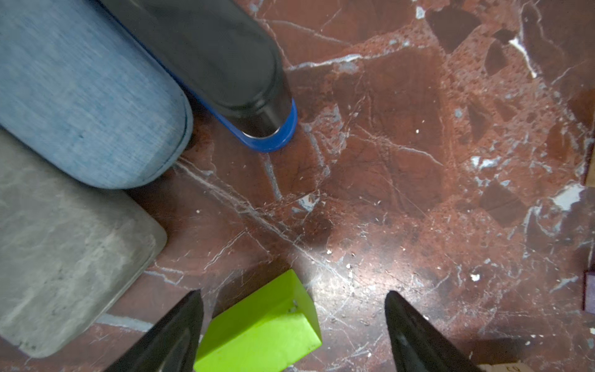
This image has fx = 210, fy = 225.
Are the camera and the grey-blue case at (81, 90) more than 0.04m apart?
Yes.
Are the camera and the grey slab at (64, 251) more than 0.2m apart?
No.
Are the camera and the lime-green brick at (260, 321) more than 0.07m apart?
Yes.
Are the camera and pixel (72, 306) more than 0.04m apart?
Yes.
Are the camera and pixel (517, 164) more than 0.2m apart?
No.
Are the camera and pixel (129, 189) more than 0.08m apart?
Yes.
